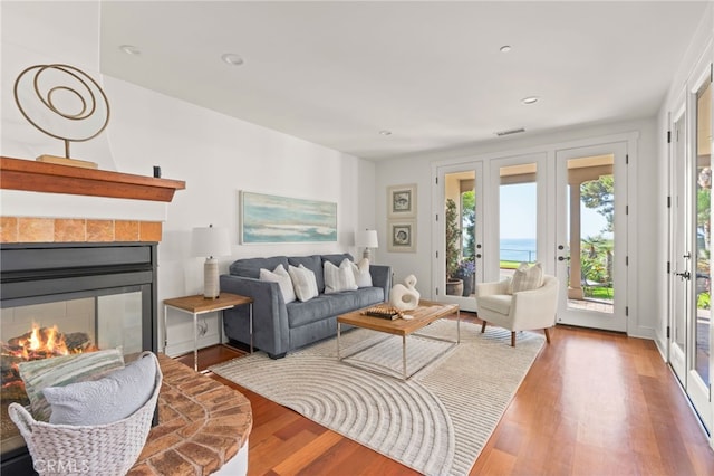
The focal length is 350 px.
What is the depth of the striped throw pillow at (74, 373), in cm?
123.1
